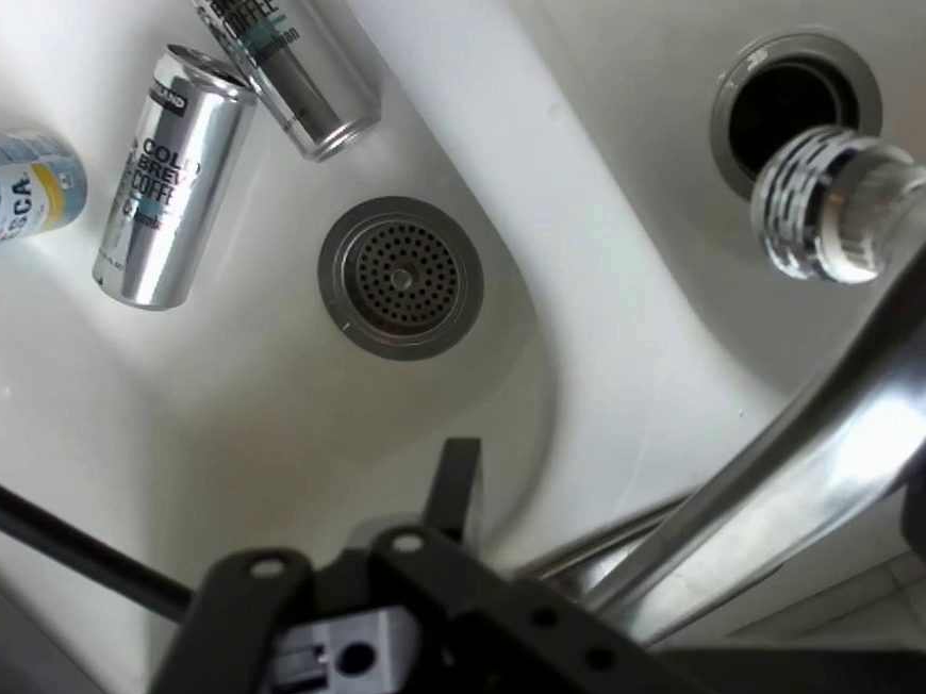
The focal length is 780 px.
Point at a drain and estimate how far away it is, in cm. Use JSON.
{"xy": [778, 108], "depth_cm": 54.5}
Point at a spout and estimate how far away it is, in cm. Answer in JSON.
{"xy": [843, 447], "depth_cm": 15.9}
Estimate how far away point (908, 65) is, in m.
0.523
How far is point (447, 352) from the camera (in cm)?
55.6
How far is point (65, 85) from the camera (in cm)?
49.6
